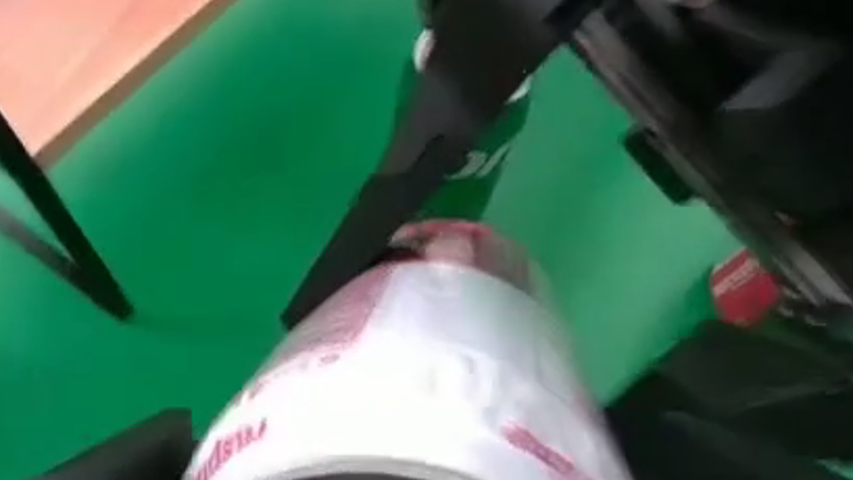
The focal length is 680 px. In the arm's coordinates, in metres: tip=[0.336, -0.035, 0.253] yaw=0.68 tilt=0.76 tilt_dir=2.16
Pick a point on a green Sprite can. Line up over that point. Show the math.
Green Sprite can: pixel (464, 197)
Going straight down, the gripper lands at: (427, 439)
Gap right in the image ≈ 0.062 m
Gap up in the image ≈ 0.188 m
Image right, in the arm's axes = (cos(yaw), sin(yaw)) = (cos(0.68), sin(0.68)) = (0.778, 0.629)
Image up, in the arm's axes = (-sin(yaw), cos(yaw)) = (-0.629, 0.778)
Move = gap right * image right + gap up * image up = 0.062 * (0.778, 0.629) + 0.188 * (-0.629, 0.778) = (-0.070, 0.185) m
Goal = tip + move = (0.336, -0.035) + (-0.070, 0.185) = (0.266, 0.150) m
Distance to move = sqrt((-0.070)^2 + 0.185^2) = 0.198 m
Already lined up (within 0.02 m)? 0.198 >= 0.02, so no
